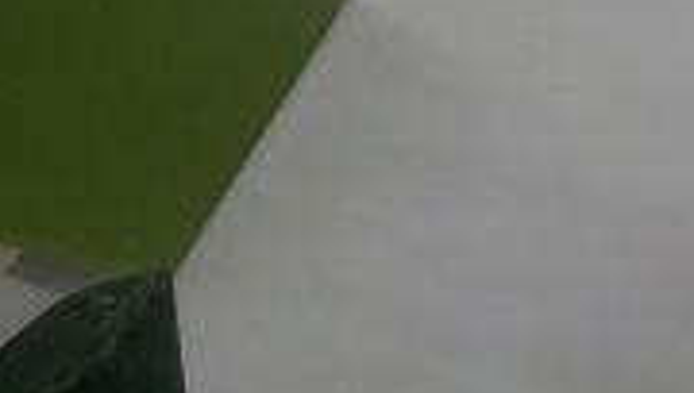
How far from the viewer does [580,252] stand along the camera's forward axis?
0.20 metres

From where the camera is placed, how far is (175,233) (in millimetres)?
219

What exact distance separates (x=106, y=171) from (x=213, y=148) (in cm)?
4.1

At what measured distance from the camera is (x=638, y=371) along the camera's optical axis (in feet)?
0.60

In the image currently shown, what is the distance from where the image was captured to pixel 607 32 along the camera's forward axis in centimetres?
24.9

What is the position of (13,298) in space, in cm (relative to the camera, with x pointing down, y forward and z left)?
(2.7, 23.2, 8.6)

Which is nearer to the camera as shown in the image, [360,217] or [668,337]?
[668,337]

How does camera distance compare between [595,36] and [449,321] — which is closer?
[449,321]

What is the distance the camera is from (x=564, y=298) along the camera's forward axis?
19.7 centimetres

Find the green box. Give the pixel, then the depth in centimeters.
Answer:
(94, 9), 17.9 centimeters

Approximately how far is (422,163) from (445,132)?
0.041ft

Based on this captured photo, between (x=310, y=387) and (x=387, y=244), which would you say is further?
(x=387, y=244)

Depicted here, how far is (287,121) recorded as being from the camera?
25.2cm

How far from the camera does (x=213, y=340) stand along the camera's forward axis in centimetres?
21.1

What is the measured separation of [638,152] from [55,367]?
17.9 centimetres

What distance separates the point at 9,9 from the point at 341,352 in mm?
100

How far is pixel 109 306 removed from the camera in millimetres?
88

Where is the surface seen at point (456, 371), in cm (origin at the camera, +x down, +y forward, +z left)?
(4.1, 19.2, -2.6)
